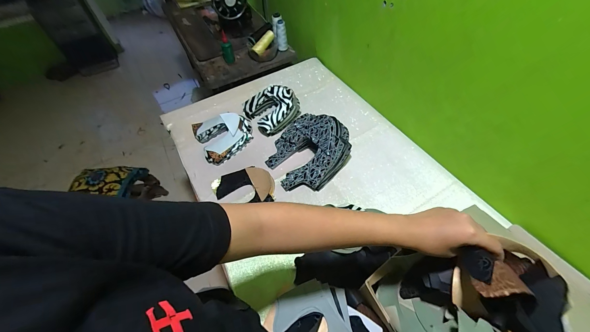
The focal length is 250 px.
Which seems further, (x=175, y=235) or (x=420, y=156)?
(x=420, y=156)

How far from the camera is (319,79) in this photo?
0.91 meters

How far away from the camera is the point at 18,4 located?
1.61 meters

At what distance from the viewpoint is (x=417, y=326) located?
15.81 inches

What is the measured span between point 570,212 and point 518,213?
0.09 m

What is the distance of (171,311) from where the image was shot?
188mm

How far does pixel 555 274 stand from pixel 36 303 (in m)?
0.44

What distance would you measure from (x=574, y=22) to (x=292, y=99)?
1.901 feet

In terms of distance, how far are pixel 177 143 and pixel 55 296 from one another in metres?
0.67

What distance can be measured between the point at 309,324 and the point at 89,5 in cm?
257.4

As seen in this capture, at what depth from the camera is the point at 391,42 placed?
0.66 m

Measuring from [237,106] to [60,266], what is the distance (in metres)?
0.74

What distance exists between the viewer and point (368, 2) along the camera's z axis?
0.71 metres

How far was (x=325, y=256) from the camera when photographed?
53.7 centimetres

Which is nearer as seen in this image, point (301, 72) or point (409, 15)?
point (409, 15)

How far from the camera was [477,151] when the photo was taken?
58.1cm

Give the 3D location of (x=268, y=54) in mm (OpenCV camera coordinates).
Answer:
(-102, -428, 977)

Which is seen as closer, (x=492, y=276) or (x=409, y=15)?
(x=492, y=276)

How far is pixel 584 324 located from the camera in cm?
38.9

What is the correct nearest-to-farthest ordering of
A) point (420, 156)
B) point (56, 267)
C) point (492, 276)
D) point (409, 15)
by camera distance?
point (56, 267) < point (492, 276) < point (409, 15) < point (420, 156)

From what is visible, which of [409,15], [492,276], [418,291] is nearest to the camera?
[492,276]

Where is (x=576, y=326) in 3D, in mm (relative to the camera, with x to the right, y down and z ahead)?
(424, 242, 381)

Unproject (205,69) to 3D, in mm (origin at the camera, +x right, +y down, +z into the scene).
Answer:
(-363, -390, 1025)
